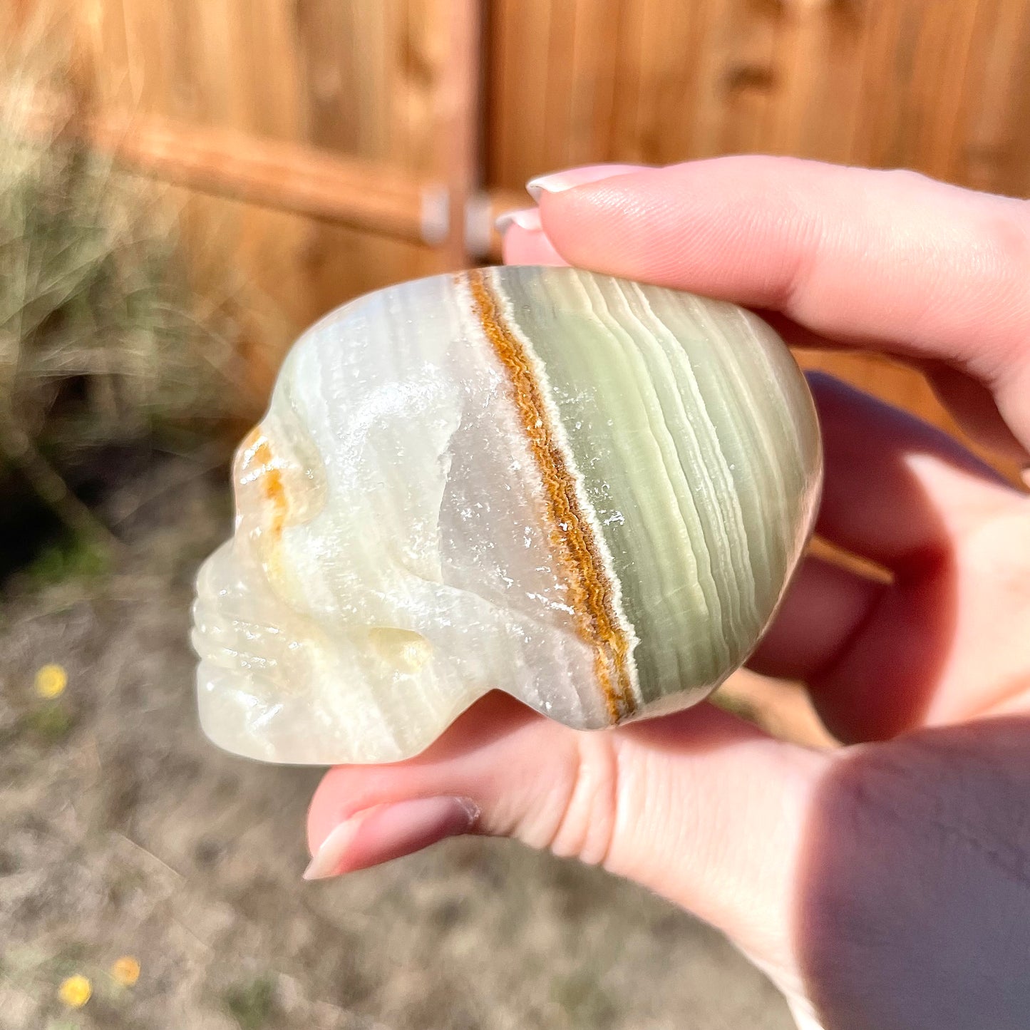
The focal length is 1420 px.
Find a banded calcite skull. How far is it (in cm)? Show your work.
Position in the image: (502, 515)
Opposite edges: (194, 639), (807, 391)
Span in the image = √((807 − 194)² + (639 − 391)²) = 661 px
Actual span ≈ 7.3 cm
Depth = focal length × actual span / span in the image = 1420 × 7.3 / 661 = 15.7 cm
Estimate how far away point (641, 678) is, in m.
0.156
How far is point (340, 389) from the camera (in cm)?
15.9
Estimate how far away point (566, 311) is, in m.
0.159
